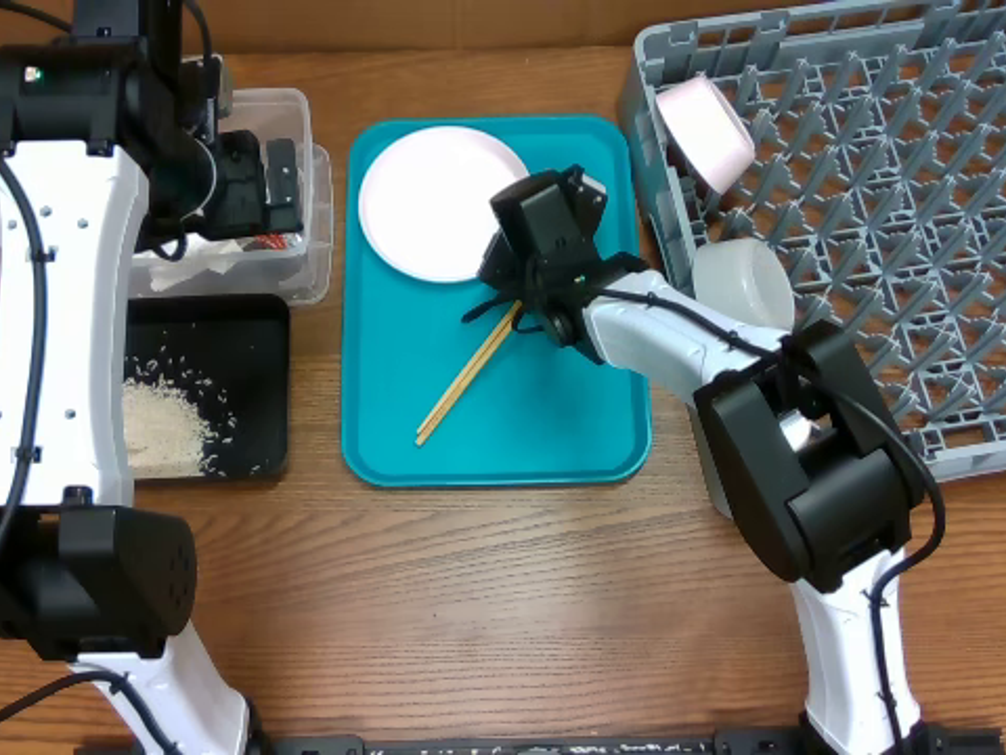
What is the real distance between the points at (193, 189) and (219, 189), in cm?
3.3
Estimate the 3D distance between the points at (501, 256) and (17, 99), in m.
0.482
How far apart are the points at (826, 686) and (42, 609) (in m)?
0.492
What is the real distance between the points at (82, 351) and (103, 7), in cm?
21.8
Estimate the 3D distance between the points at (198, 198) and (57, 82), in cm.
15.2
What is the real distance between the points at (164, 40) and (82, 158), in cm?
13.7
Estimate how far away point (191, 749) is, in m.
0.622
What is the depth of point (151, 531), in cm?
46.7
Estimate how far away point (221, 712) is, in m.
0.649
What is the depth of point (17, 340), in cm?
44.5
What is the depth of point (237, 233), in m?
0.665
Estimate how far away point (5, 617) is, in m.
0.470
